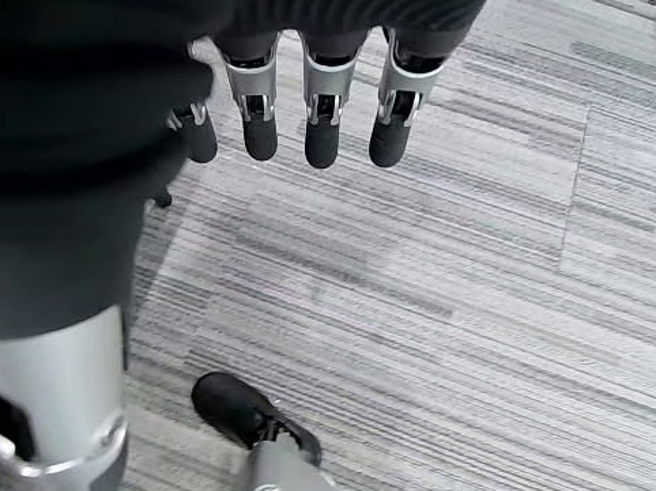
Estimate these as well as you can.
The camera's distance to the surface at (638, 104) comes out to 28.5 inches.
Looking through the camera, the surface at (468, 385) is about 22.5 inches away.
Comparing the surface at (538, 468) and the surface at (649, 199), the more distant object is the surface at (649, 199).
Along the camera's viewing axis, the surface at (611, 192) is 26.5 inches out.
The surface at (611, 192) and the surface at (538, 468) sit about 15.9 inches from each other.
